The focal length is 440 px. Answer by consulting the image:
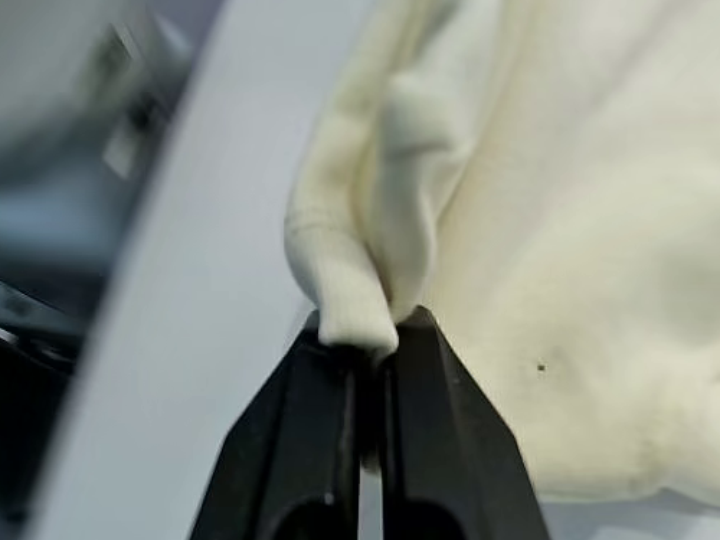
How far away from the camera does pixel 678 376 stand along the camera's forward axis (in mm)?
96

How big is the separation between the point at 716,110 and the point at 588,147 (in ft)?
0.15

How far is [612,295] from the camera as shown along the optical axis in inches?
3.94

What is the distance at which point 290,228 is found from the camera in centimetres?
8.8

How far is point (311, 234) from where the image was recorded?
81 mm

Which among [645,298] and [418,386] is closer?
[418,386]

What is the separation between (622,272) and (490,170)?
0.04m

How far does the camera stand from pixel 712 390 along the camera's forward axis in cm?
9.7

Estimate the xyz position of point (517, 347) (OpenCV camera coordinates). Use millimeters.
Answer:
(36, 18, 97)

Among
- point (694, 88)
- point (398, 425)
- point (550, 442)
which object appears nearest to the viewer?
point (398, 425)

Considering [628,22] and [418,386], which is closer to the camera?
[418,386]

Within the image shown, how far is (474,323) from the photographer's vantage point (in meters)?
0.10

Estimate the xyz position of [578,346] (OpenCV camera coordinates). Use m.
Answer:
(0.049, 0.017, 0.096)

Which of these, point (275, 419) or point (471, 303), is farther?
point (471, 303)

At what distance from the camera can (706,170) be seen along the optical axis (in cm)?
11.6

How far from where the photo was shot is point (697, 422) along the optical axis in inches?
3.67

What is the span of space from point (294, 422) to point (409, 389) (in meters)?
0.02

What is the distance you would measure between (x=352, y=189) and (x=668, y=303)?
0.08 meters

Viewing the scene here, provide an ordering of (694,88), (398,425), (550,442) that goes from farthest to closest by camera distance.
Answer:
1. (694,88)
2. (550,442)
3. (398,425)

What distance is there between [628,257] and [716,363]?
3.2 centimetres

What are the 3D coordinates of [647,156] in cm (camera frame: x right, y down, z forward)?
(7.9, -3.1, 11.8)

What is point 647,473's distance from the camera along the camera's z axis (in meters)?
0.09

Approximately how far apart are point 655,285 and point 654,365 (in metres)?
0.02
